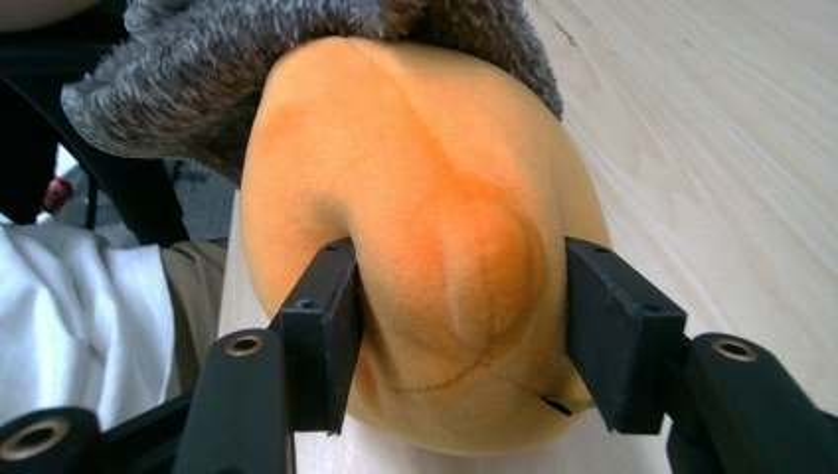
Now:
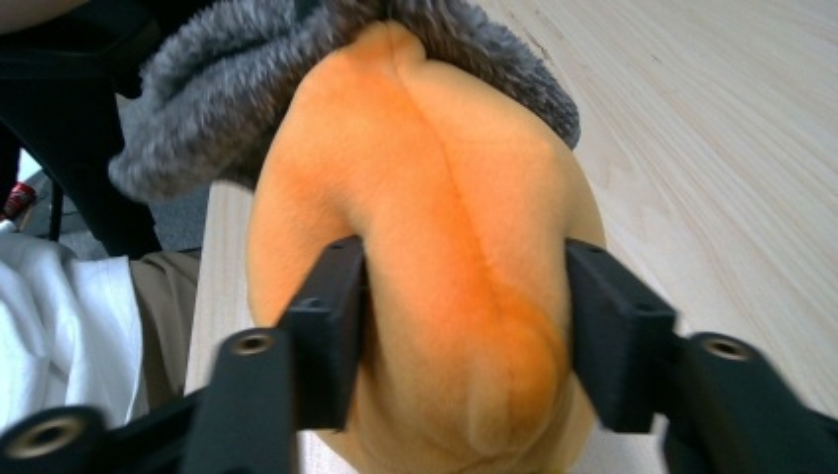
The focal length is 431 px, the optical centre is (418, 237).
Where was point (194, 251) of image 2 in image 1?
[220, 241]
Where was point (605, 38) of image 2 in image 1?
[634, 23]
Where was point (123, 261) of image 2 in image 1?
[154, 249]
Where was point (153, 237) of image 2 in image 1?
[181, 228]
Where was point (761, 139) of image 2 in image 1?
[801, 123]
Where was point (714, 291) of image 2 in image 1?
[748, 279]
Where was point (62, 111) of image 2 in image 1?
hidden
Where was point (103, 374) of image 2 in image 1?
[138, 356]
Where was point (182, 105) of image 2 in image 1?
moved
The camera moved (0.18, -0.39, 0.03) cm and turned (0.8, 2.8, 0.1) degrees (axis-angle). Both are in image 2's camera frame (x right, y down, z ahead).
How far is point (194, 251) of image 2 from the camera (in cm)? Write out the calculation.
Same point in image 1: (220, 241)
Lens distortion: small
Without the rotation = (220, 241) rotated by (-0.8, -2.8, -0.1) degrees = (194, 248)
Shift in y = 248 - 251 = -3 px, too small to triangulate
Depth by eye: about 37.9 cm
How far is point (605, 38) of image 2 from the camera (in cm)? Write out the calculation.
Same point in image 1: (634, 23)
Lens distortion: small
Without the rotation = (634, 23) rotated by (-0.8, -2.8, -0.1) degrees = (607, 35)
Shift in y = 35 - 38 = -3 px, too small to triangulate
Depth by eye: about 36.6 cm
